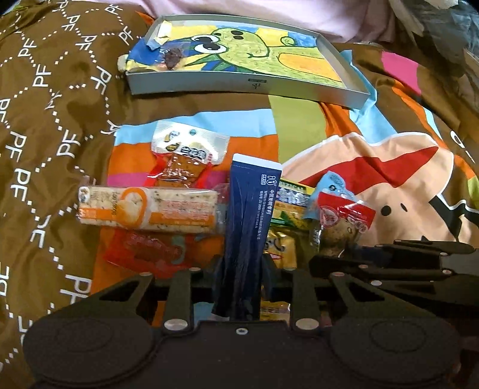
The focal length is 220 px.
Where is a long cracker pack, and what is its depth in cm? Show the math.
Location: (147, 209)
Edges: (149, 231), (150, 187)
Size in pixels = √((150 − 149)² + (231 − 187)²) = 44 px
Physical size ≈ 3.6 cm
Depth = focal length × physical size ÷ size in pixels = 220 × 3.6 ÷ 44 = 18.0 cm
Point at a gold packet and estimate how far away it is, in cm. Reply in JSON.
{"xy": [281, 245], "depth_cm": 20.1}
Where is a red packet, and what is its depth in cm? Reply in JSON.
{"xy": [149, 251], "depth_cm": 18.8}
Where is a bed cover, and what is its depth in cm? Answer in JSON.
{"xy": [60, 119], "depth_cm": 16.7}
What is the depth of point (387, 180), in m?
0.27
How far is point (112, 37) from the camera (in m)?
0.20
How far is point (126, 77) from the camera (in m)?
0.24
